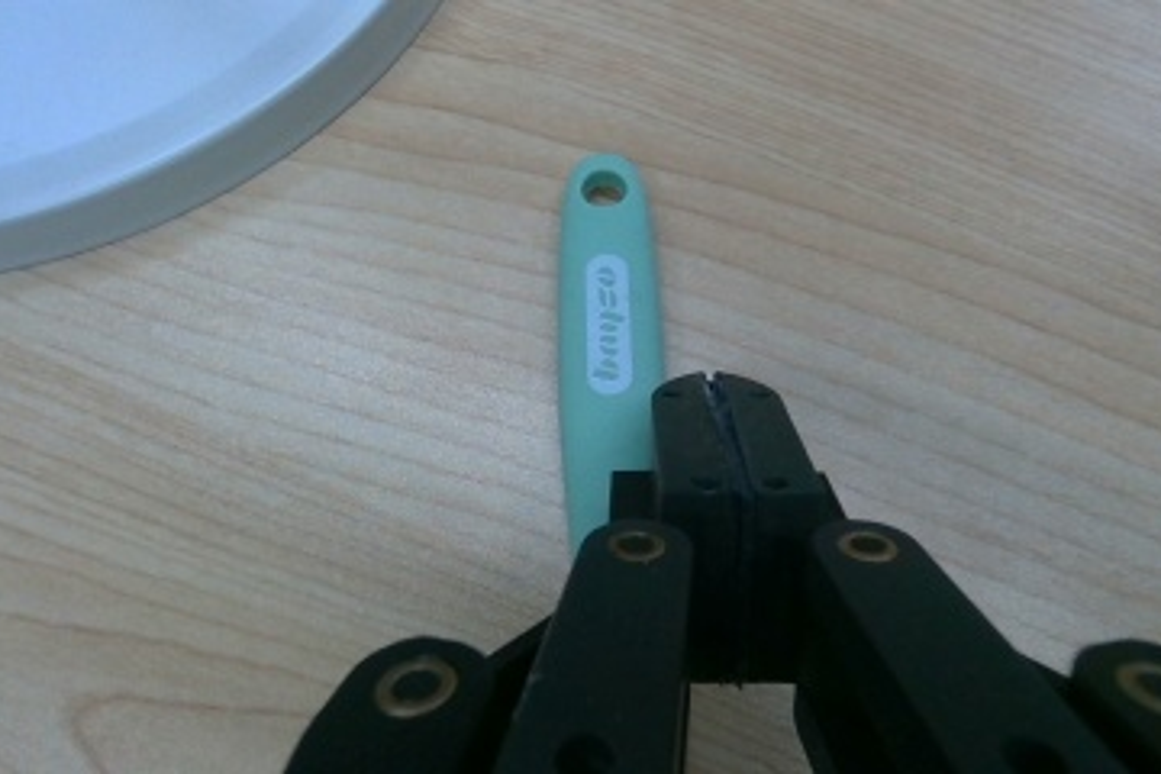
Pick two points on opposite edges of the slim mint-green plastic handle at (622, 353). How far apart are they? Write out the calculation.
Physical size ≈ 1.6 cm
Edges: (562, 353), (662, 353)
Size in the image = 662 − 562 = 100 px
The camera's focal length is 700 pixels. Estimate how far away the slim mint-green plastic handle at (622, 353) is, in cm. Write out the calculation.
Distance = focal length × physical size / size in the image = 700 × 1.6 / 100 = 11.2 cm
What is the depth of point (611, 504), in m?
0.086
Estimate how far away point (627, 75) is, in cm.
14.1
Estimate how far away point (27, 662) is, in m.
0.105
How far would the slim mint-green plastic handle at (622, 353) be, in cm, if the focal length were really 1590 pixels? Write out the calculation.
Distance = focal length × physical size / size in the image = 1590 × 1.6 / 100 = 25.4 cm
